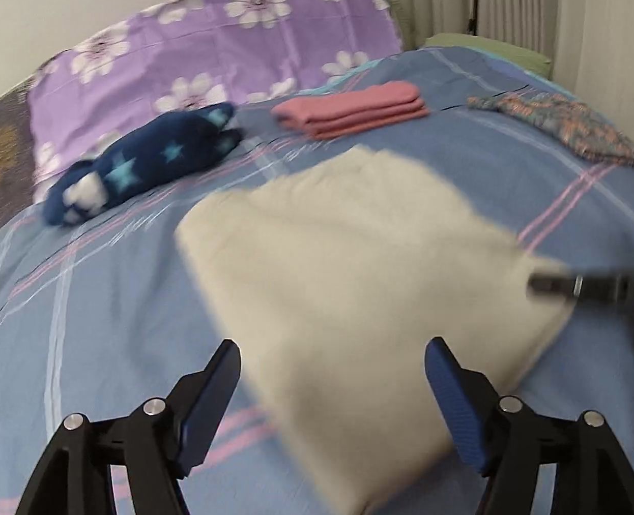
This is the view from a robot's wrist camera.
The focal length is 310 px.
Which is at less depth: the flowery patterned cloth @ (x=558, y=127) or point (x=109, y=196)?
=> flowery patterned cloth @ (x=558, y=127)
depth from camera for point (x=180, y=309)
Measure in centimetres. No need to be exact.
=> 24
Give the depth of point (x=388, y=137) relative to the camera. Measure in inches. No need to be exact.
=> 16
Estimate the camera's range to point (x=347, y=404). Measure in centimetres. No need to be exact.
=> 16
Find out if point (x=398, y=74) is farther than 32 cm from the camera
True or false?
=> true
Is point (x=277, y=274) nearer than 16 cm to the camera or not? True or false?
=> false
